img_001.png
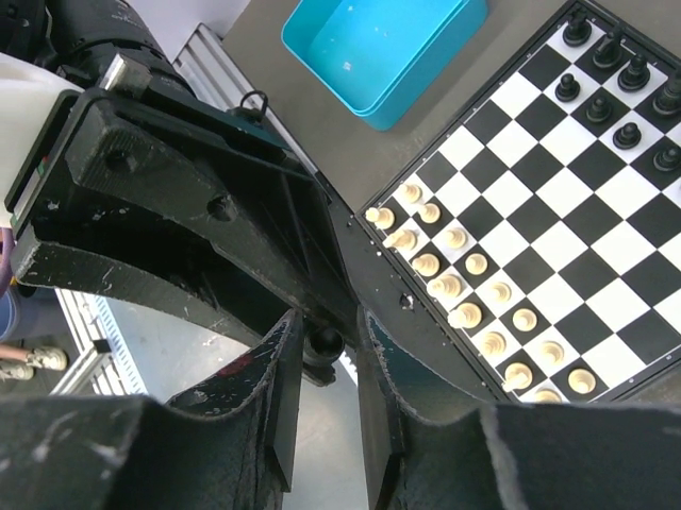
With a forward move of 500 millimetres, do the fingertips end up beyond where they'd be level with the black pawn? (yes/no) Yes
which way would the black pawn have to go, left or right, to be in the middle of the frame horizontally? Left
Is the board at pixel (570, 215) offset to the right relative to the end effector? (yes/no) Yes
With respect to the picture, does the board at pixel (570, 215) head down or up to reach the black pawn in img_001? Up
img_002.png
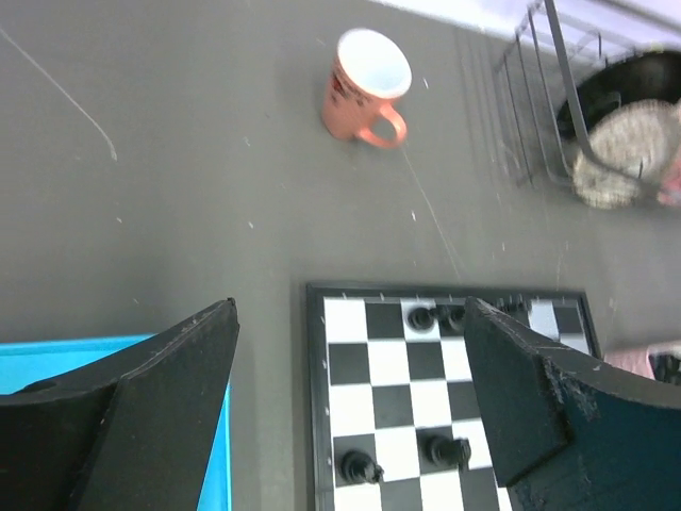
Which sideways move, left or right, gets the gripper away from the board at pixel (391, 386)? Left
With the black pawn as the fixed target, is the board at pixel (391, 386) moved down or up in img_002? Down
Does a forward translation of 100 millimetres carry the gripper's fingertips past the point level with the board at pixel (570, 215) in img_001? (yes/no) No
